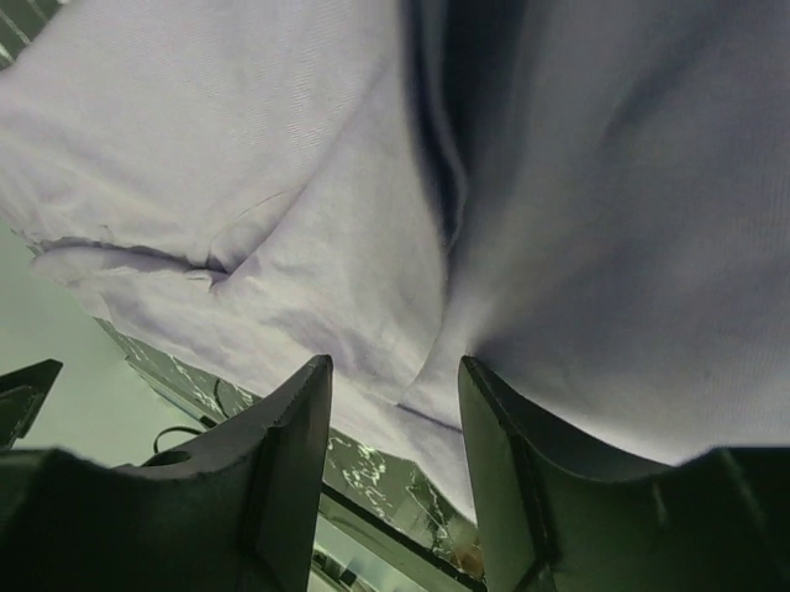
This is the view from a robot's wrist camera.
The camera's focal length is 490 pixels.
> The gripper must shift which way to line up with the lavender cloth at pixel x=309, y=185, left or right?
left
